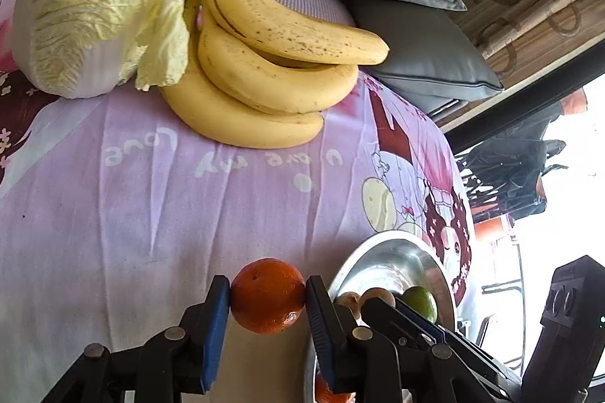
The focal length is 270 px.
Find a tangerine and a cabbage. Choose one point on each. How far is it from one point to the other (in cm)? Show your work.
Tangerine: at (267, 300), depth ≈ 10.9 cm
Cabbage: at (90, 17), depth ≈ 7.8 cm
Difference across the image ≈ 14.8 cm
Depth difference = 10.9 - 7.8 = 3.1 cm
Total distance = √(difference across the image² + depth difference²) = √(14.8² + 3.1²) = 15.1 cm
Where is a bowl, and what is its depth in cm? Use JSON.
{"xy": [394, 260], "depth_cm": 25.0}
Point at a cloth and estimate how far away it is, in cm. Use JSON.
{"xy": [73, 224], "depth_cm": 13.4}
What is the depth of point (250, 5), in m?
0.125
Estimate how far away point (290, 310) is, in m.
0.111
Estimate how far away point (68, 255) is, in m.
0.128
